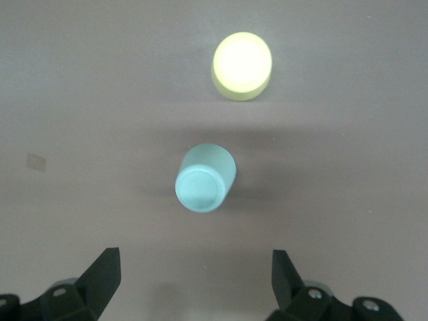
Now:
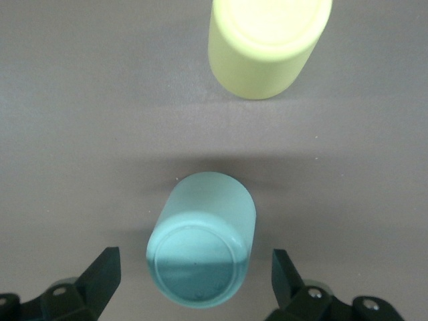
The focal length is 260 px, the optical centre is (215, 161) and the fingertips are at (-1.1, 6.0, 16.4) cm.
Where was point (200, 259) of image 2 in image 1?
[202, 189]
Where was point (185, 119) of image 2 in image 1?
[195, 110]
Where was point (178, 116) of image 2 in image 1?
[190, 108]
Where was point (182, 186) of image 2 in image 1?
[192, 151]
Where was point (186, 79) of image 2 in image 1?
[196, 86]
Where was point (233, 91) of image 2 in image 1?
[225, 94]
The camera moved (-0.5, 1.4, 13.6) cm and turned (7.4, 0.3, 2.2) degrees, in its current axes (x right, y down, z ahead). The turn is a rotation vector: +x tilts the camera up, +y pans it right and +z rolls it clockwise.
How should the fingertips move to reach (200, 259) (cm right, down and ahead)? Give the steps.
In image 1: (202, 189)
Lens distortion: small
Without the rotation = (202, 189) rotated by (-7.4, -0.3, -2.2) degrees = (202, 224)
Shift in y = 224 - 259 = -35 px
Pixels from centre = 224 - 161 = 63 px
Depth = (focal length × move down - pixels from centre × move ahead) / shift = (260 × 1.4 - 63 × 13.6) / (-35) = (364 - 856.8) / (-35) = -492.8 / (-35) = 14.1 cm
Right of the camera = (x - centre x) × depth / focal length = (200 - 215) × 14.1 / 260 = -0.8 cm
Down from the camera = (y - centre y) × depth / focal length = (259 - 161) × 14.1 / 260 = 5.3 cm
From the fingertips = (right, down, depth) - fingertips = (-0.8, 5.3, 14.1) - (-1.1, 6.0, 16.4) = (0.3, -0.7, -2.3) cm
Between the fingers? yes
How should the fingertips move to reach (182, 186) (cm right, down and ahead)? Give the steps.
In image 1: (192, 151)
Lens distortion: small
Without the rotation = (192, 151) rotated by (-7.4, -0.3, -2.2) degrees = (191, 186)
Shift in x = 191 - 182 = 9 px, too small to triangulate
Depth by eye ≈ 19.8 cm
Right of the camera = (x - centre x) × depth / focal length = (182 - 215) × 19.8 / 260 = -2.5 cm
Down from the camera = (y - centre y) × depth / focal length = (186 - 161) × 19.8 / 260 = 1.9 cm
From the fingertips = (right, down, depth) - fingertips = (-2.5, 1.9, 19.8) - (-1.1, 6.0, 16.4) = (-1.4, -4.1, 3.4) cm
Between the fingers? no
